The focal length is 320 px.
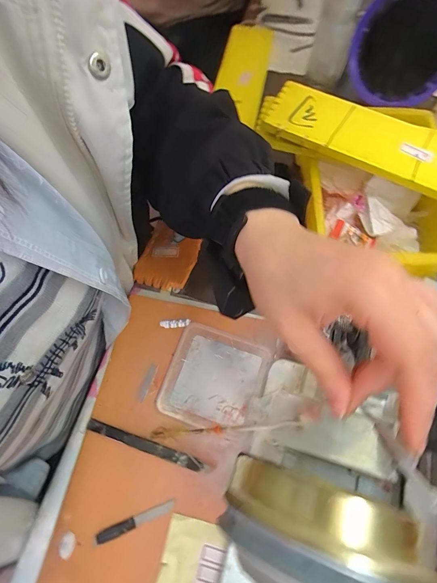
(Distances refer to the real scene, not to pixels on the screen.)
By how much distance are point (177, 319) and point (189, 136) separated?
0.681 feet

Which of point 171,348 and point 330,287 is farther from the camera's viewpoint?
point 171,348

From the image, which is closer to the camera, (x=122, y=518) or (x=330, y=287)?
(x=330, y=287)

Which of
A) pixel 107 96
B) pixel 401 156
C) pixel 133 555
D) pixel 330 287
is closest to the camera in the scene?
pixel 330 287

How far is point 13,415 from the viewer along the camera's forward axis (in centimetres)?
21.4

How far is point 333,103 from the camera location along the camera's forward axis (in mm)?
388

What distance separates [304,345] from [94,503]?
10.97 inches

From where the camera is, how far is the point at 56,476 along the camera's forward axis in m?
0.32

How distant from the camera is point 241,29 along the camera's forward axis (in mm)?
604

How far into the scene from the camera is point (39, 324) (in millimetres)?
215

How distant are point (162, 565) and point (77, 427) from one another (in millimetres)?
153

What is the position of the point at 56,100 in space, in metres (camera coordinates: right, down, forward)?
(-0.099, -0.116, 0.192)

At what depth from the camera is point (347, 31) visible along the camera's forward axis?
46.8 centimetres

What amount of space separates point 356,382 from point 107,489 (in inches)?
10.89

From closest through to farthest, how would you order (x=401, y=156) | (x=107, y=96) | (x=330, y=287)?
(x=330, y=287), (x=107, y=96), (x=401, y=156)

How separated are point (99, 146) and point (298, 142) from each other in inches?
9.86

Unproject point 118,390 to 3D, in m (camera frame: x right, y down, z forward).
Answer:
(-0.111, 0.110, 0.351)

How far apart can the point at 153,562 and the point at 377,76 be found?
0.74 m

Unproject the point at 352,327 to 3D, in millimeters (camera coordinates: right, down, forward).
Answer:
(107, 29, 252)

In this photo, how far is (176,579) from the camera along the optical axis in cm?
28.6

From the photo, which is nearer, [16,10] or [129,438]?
[16,10]

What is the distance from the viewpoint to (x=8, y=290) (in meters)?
0.20

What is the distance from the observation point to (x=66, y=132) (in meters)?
0.21
